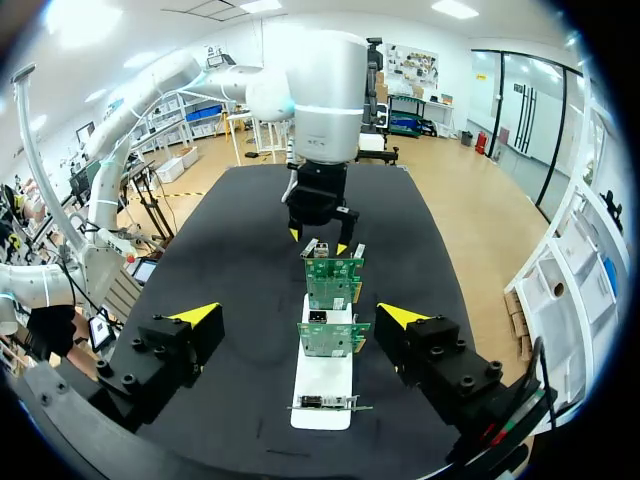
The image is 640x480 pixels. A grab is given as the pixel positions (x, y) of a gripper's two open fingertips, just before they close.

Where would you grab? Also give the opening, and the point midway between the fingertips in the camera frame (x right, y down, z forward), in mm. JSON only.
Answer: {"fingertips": [[330, 313], [330, 358]], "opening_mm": 49, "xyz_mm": [24, 102, 190]}

